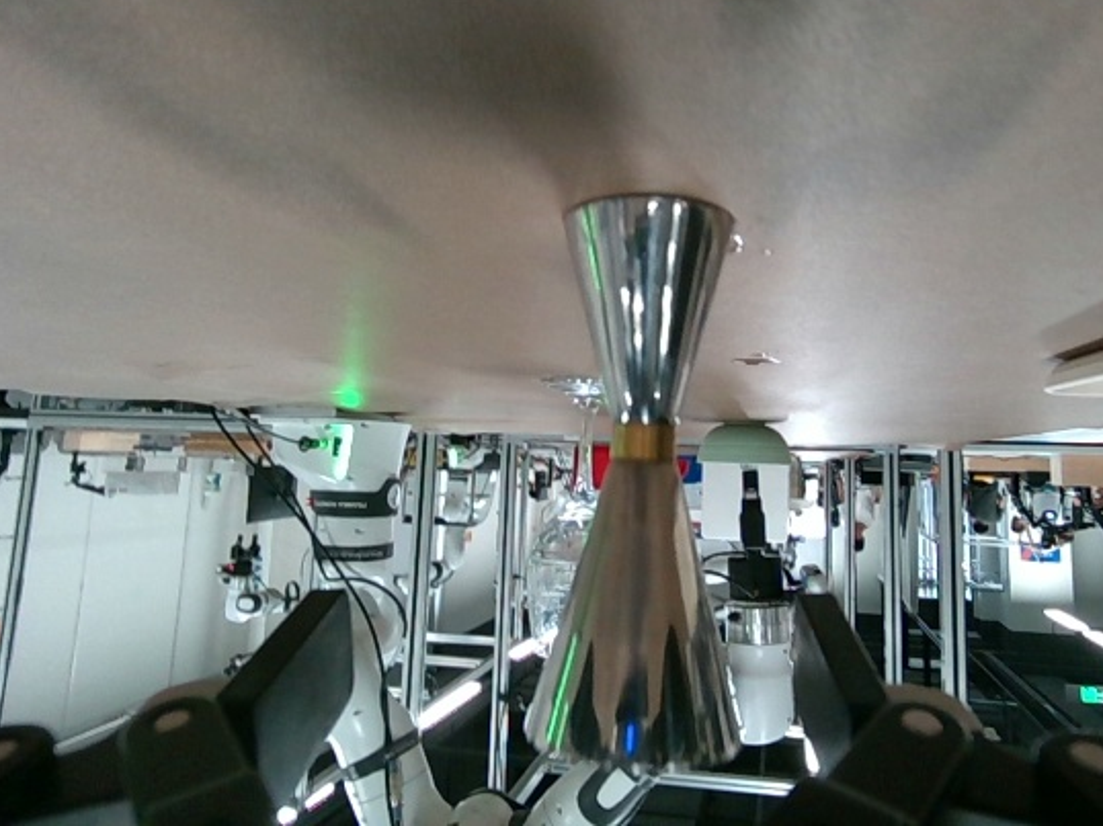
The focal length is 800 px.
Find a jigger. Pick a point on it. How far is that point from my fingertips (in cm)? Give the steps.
Where the fingertips would meet: at (571, 643), depth ≈ 16.4 cm
Jigger: at (642, 480), depth ≈ 17.6 cm
Forward = object depth - fingertip depth = 17.6 - 16.4 = 1.2 cm
Right of the fingertips ≈ 1.5 cm
Down from the fingertips ≈ -3.2 cm
Straight-line distance = √(forward² + right² + down²) = √(1.2² + 1.5² + (-3.2)²) = 3.7 cm
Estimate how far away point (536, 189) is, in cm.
17.5
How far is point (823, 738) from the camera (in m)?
0.127
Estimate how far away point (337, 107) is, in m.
0.136
